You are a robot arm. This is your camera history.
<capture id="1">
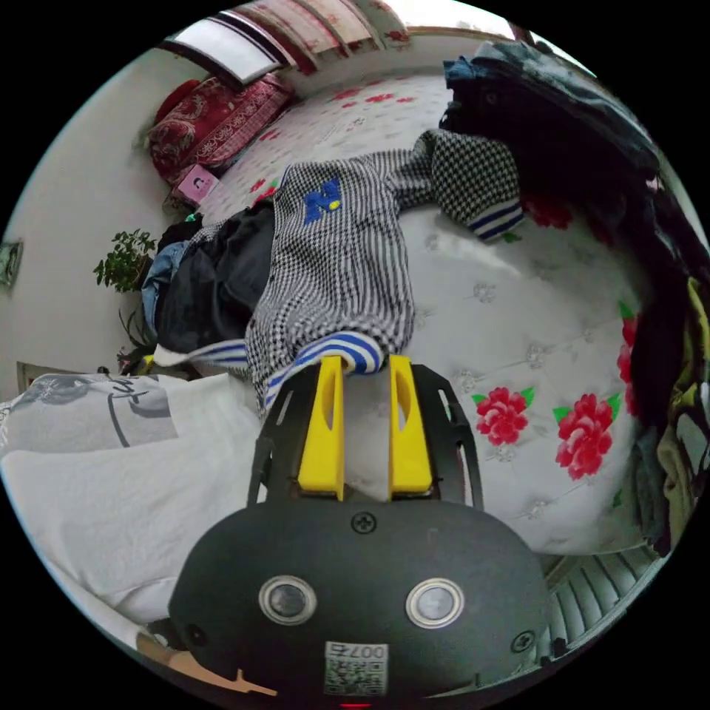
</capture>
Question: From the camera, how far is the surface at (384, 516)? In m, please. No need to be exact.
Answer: 0.05

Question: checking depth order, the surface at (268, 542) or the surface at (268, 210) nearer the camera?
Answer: surface at (268, 542)

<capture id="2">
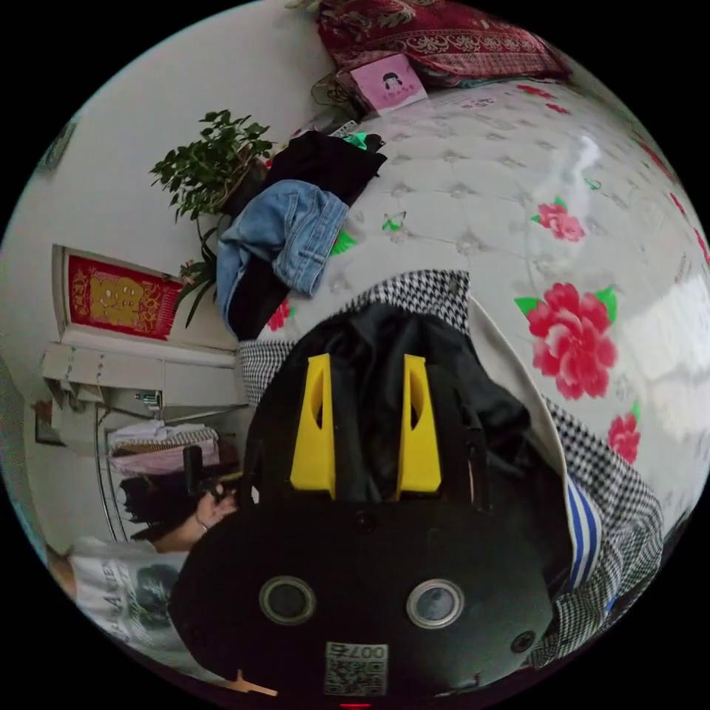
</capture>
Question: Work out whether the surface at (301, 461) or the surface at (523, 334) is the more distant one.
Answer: surface at (523, 334)

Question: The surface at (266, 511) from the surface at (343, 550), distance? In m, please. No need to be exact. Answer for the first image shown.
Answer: 0.02

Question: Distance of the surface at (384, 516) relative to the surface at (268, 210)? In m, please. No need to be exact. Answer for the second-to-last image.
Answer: 0.70

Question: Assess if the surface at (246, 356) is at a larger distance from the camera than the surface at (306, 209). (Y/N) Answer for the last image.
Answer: Y

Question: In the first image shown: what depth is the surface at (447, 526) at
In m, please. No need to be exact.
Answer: 0.04

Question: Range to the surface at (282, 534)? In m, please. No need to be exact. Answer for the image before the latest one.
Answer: 0.04

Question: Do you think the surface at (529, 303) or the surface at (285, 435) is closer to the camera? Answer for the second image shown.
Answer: surface at (285, 435)

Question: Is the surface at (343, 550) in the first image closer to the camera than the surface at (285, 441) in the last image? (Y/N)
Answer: Y

